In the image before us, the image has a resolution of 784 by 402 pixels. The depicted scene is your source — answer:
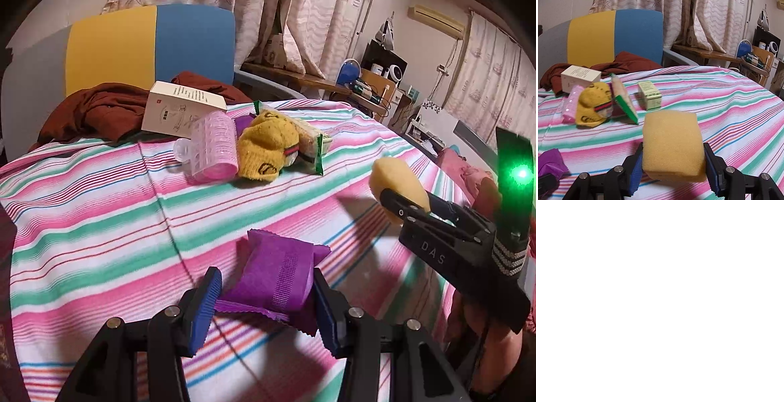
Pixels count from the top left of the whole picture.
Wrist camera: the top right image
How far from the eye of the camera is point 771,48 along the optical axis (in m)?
1.330

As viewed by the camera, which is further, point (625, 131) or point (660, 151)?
point (625, 131)

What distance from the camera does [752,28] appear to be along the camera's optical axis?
4.509 feet

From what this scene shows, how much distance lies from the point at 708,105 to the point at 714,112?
2.7cm

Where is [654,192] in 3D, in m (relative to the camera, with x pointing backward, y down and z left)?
(-0.104, 0.096, 0.009)

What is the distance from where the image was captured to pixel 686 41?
3.754ft

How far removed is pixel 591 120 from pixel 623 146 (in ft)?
0.241

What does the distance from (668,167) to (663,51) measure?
961 mm

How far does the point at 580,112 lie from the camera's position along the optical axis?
174 millimetres

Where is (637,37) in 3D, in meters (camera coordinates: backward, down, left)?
(-0.837, -0.466, 0.180)

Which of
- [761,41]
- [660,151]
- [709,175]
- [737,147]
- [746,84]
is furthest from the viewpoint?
[761,41]

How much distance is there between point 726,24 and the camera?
3.629 feet

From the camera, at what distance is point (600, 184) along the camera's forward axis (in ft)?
0.199

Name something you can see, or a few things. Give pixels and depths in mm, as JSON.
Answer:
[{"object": "pale green box", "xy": [650, 96], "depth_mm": 226}, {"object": "yellow sponge", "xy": [672, 145], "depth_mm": 102}]

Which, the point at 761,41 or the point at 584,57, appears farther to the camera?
the point at 761,41

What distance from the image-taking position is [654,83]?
34.1 centimetres

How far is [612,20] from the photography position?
736 mm
